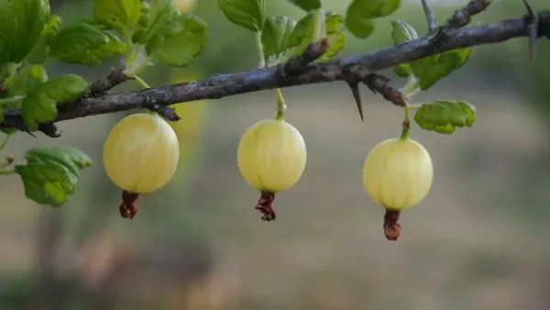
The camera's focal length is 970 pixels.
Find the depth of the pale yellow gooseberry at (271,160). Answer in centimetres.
22
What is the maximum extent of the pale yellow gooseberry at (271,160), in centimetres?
2
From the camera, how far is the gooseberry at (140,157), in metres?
0.22
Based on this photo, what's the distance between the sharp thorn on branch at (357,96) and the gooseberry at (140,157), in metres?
0.05
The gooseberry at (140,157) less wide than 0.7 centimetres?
nope
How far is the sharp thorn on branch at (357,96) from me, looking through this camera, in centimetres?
21
